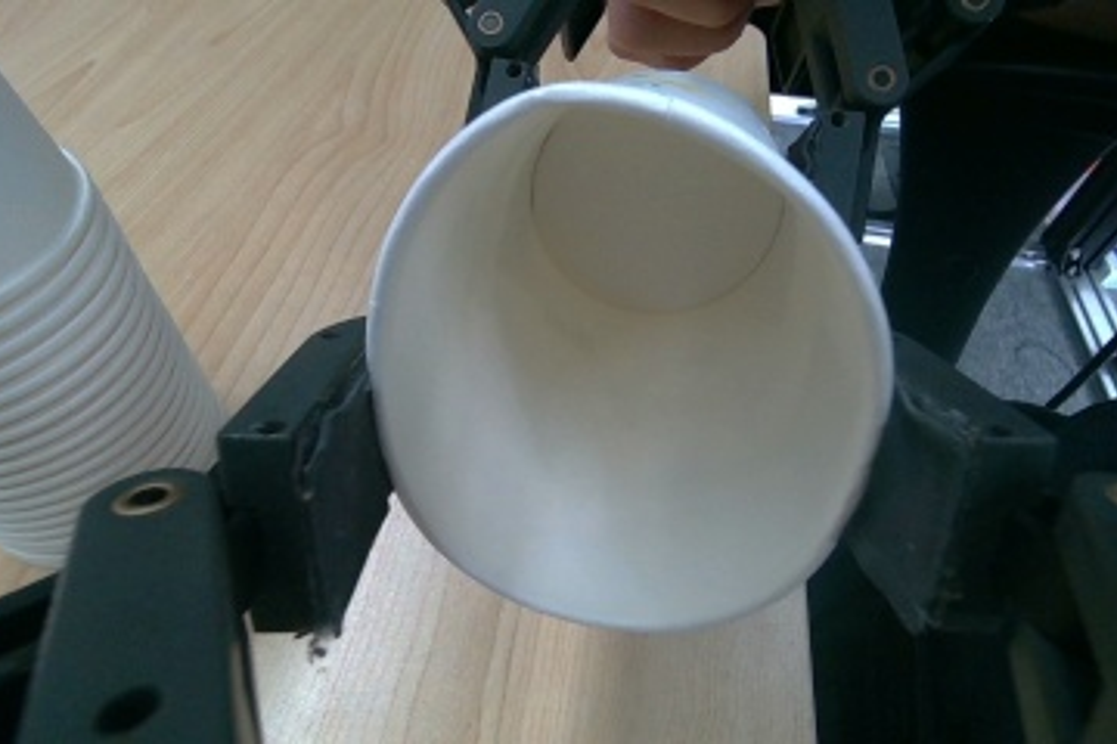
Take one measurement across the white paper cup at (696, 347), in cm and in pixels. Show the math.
Physical span ≈ 6.4 cm
Endpoints: (372, 383), (884, 327)
Span in pixels = √((884 - 372)² + (383 - 327)²) = 515 px
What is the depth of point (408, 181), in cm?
32.2
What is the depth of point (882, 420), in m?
0.082
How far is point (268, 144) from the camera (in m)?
0.336
